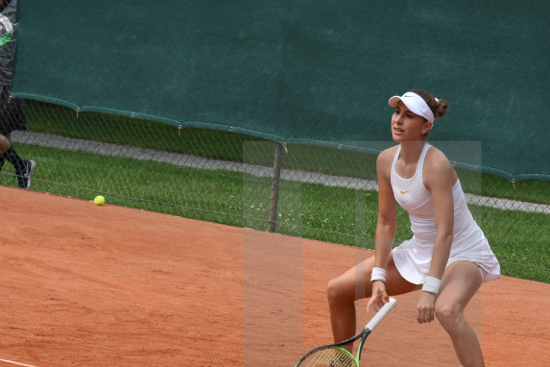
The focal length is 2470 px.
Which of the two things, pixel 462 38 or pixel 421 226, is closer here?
pixel 421 226

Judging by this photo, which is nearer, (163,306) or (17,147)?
(163,306)

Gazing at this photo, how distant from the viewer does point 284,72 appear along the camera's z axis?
2071cm

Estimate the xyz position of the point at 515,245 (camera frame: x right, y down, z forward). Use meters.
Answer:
(2.13, 0.55, 21.82)

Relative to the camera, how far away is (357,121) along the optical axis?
65.8 ft

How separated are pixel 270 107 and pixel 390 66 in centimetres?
155

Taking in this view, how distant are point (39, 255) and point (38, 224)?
7.23 ft

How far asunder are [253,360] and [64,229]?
6.93m

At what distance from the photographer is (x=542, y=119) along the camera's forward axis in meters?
18.6

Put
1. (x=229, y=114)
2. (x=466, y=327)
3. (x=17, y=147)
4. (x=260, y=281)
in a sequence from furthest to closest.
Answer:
(x=17, y=147) → (x=229, y=114) → (x=260, y=281) → (x=466, y=327)

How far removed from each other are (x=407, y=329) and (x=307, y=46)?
5.78 metres

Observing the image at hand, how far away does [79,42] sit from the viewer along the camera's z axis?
22.6 meters

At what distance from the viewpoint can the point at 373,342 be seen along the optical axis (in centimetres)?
1416

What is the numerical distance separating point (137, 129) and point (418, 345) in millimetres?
21405

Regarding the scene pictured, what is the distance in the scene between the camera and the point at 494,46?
18.9 metres

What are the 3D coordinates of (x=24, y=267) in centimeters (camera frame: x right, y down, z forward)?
(-165, 56, 1640)

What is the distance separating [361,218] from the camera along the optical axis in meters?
22.8

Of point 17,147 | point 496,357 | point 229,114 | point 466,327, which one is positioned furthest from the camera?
point 17,147

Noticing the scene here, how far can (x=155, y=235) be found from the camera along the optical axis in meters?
19.9

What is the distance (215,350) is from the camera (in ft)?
42.6

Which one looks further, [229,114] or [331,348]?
[229,114]

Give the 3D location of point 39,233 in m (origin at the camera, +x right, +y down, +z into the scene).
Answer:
(-1.78, 0.38, 18.79)

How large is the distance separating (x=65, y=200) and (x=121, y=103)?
100cm
